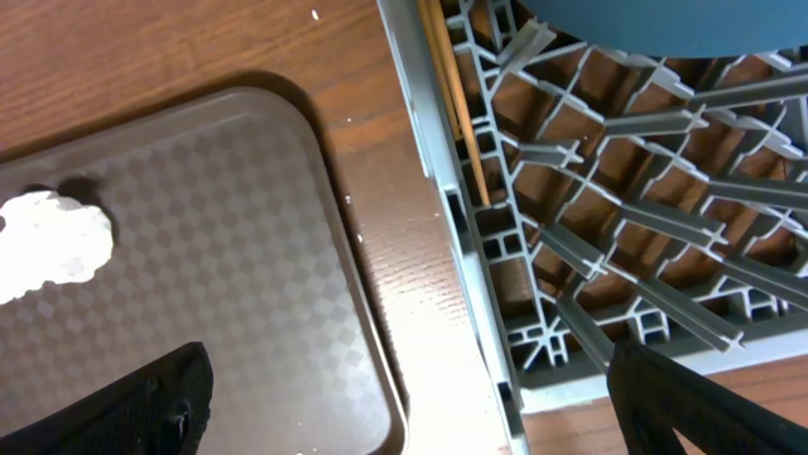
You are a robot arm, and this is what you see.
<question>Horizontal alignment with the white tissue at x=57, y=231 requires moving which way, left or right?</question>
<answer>Left</answer>
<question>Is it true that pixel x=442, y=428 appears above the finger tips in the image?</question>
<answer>No</answer>
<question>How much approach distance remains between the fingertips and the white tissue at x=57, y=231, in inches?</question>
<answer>6.9 inches</answer>
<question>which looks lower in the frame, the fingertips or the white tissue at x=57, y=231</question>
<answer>The fingertips</answer>
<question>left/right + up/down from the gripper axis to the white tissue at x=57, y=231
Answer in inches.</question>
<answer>9.2 inches to the left, 1.9 inches down</answer>
